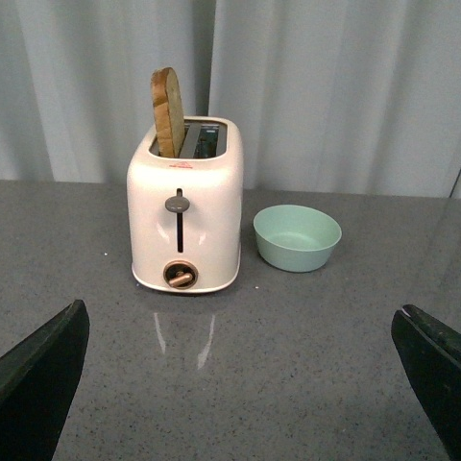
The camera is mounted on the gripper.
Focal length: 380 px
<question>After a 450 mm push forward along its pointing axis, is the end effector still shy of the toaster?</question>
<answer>No</answer>
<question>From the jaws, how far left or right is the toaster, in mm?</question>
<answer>That's 26 mm left.</answer>
